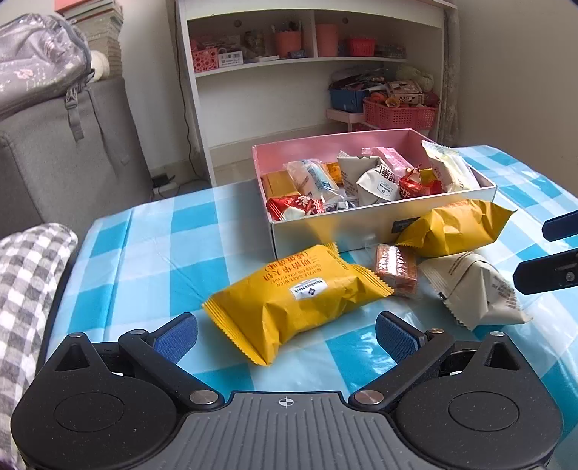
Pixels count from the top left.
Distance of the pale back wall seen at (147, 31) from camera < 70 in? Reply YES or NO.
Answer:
YES.
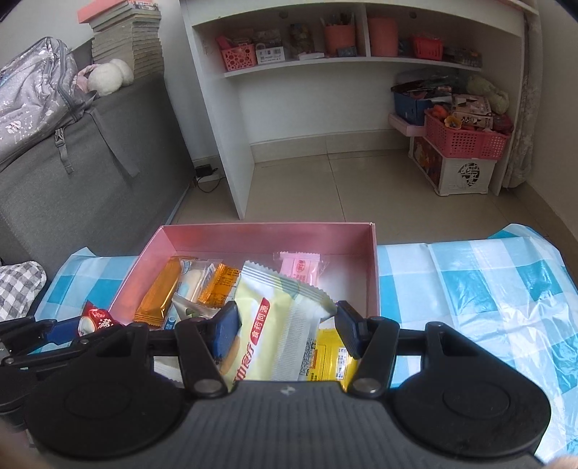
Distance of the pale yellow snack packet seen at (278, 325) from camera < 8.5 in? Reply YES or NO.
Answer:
YES.
